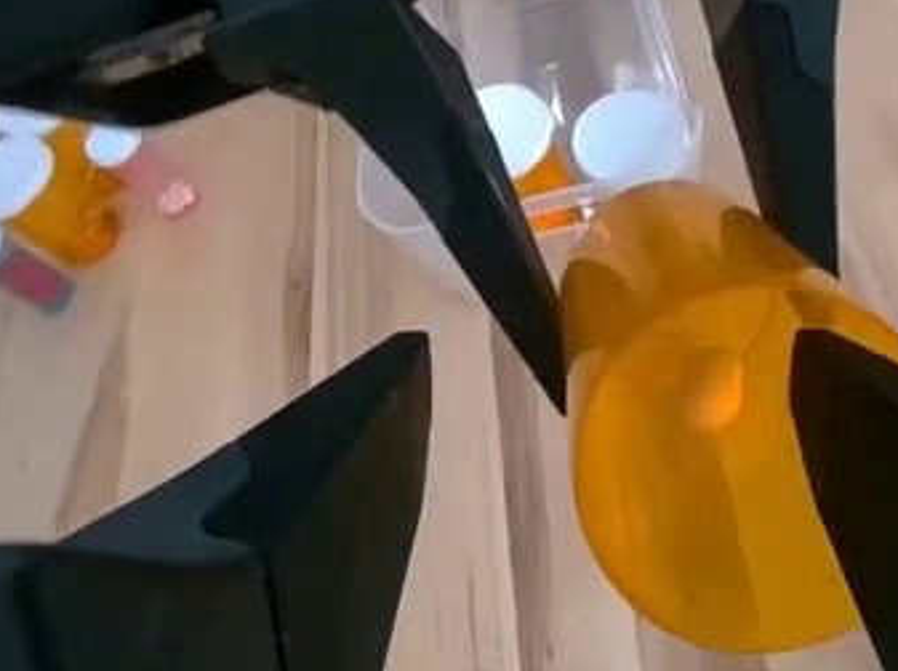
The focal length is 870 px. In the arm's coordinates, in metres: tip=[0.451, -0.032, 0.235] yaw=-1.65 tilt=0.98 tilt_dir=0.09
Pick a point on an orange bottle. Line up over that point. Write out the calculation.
Orange bottle: at (699, 472)
Spot straight below the gripper: (625, 360)
Error right in the picture ≈ 0.007 m
Error up in the picture ≈ -0.010 m
Picture right, in the arm's axes = (cos(yaw), sin(yaw)) = (cos(-1.65), sin(-1.65)) = (-0.079, -0.997)
Picture up, in the arm's axes = (-sin(yaw), cos(yaw)) = (0.997, -0.079)
Move = error right × picture right + error up × picture up = 0.007 × (-0.079, -0.997) + (-0.010) × (0.997, -0.079) = (-0.011, -0.006) m
New position = tip + move = (0.451, -0.032) + (-0.011, -0.006) = (0.440, -0.038) m
Distance to move = √((-0.011)² + (-0.006)²) = 0.013 m
Already lined up (within 0.02 m)? 0.013 < 0.02, so yes
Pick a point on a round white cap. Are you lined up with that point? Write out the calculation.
Round white cap: at (515, 110)
Spot straight below the gripper: (625, 360)
Error right in the picture ≈ -0.063 m
Error up in the picture ≈ 0.193 m
Picture right, in the arm's axes = (cos(yaw), sin(yaw)) = (cos(-1.65), sin(-1.65)) = (-0.079, -0.997)
Picture up, in the arm's axes = (-sin(yaw), cos(yaw)) = (0.997, -0.079)
Move = error right × picture right + error up × picture up = -0.063 × (-0.079, -0.997) + 0.193 × (0.997, -0.079) = (0.197, 0.048) m
New position = tip + move = (0.451, -0.032) + (0.197, 0.048) = (0.648, 0.016) m
Distance to move = √(0.197² + 0.048²) = 0.203 m
Lined up (within 0.02 m)? 0.203 ≥ 0.02, so no
